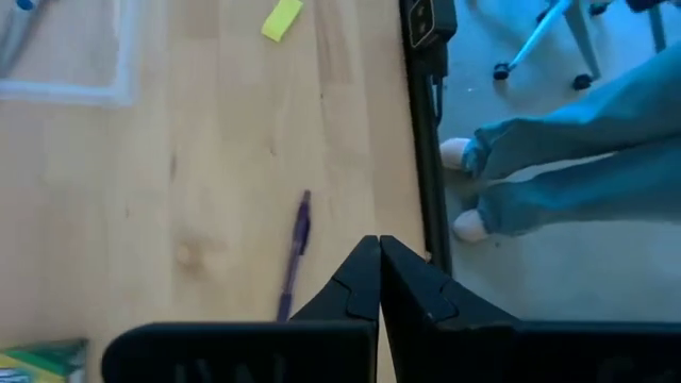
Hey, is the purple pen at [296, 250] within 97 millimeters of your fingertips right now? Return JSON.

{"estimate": false}

